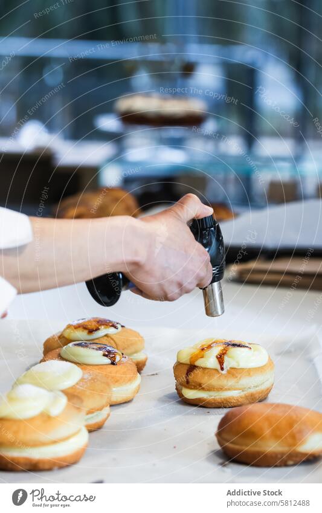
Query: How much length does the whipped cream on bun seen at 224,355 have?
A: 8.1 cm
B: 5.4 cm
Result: A: 8.1 cm
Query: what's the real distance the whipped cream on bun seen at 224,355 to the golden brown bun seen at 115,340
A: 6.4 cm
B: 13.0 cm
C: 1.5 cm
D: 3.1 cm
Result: B: 13.0 cm
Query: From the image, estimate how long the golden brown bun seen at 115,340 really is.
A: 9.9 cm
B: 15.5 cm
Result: A: 9.9 cm
